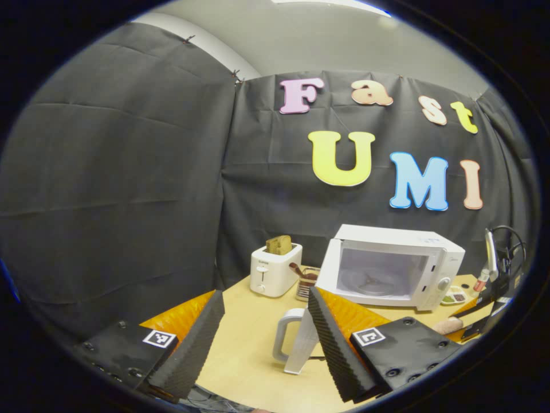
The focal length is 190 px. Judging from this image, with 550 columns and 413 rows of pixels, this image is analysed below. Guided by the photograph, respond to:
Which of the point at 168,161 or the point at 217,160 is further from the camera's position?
the point at 217,160

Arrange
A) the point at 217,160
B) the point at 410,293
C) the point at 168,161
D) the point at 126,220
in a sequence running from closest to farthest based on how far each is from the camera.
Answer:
the point at 410,293 < the point at 126,220 < the point at 168,161 < the point at 217,160

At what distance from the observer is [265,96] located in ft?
3.304

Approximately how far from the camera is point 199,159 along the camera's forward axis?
2.759 ft

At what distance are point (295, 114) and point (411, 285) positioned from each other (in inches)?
43.60

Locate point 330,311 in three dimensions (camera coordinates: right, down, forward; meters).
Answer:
(0.037, 0.076, 0.096)

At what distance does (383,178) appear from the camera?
81.0 centimetres

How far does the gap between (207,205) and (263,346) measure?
785 millimetres

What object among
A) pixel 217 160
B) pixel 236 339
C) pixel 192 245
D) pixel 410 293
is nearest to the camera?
pixel 236 339

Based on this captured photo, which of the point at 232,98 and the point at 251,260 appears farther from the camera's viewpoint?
the point at 232,98

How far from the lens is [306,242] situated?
928 mm

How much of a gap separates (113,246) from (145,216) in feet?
0.643

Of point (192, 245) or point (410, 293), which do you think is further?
point (192, 245)

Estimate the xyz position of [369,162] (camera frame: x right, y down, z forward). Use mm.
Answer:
(489, -258, 835)

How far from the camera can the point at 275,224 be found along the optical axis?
0.981 metres

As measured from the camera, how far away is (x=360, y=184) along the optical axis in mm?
851

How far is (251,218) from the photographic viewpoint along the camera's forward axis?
3.357 feet

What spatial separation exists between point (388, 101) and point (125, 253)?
157.1 centimetres

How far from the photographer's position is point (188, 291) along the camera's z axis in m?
0.777

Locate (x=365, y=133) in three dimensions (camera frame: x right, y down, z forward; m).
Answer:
(0.493, -0.447, 0.838)

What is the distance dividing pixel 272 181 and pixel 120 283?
924 millimetres

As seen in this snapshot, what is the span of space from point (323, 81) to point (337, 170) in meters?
0.716

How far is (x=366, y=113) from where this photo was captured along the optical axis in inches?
32.23
